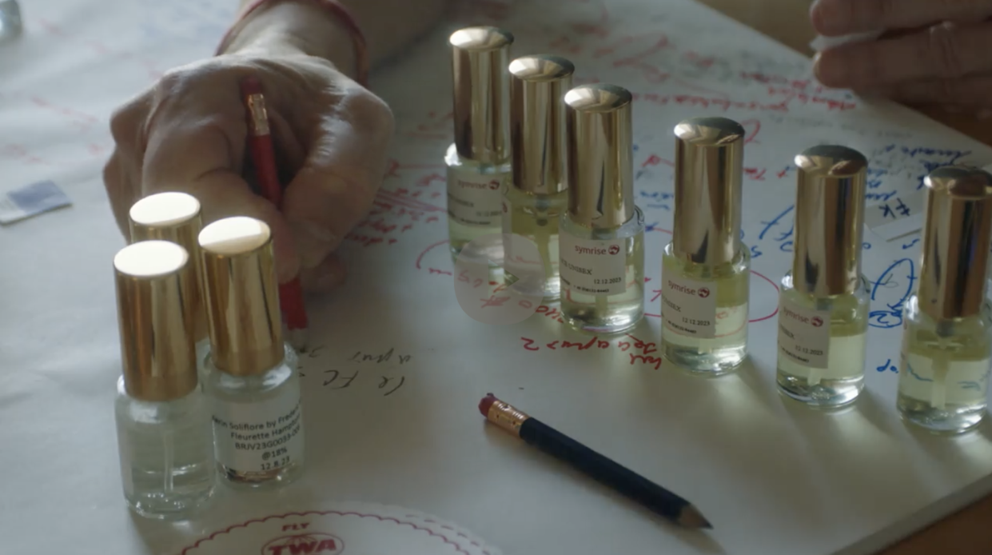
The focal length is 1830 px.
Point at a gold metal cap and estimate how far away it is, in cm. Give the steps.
Location: (156, 320)
Endpoints: (150, 242), (161, 399)
Apparent size = sqrt((161 - 150)**2 + (399 - 242)**2) = 157 px
Actual size ~ 3.8 cm
Distance = focal length * actual size / apparent size = 1830 * 3.8 / 157 = 44.3 cm
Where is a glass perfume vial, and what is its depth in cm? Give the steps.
Location: (160, 385)
Endpoints: (150, 241), (169, 518)
Apparent size = sqrt((169 - 150)**2 + (518 - 241)**2) = 278 px
Actual size ~ 6.8 cm
Distance = focal length * actual size / apparent size = 1830 * 6.8 / 278 = 44.8 cm
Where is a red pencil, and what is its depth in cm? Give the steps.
Location: (272, 197)
Endpoints: (249, 77), (300, 348)
Apparent size = sqrt((300 - 249)**2 + (348 - 77)**2) = 276 px
Actual size ~ 7.7 cm
Distance = focal length * actual size / apparent size = 1830 * 7.7 / 276 = 51.1 cm
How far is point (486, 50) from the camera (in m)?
0.533
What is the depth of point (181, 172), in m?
0.502
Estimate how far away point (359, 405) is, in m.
0.497
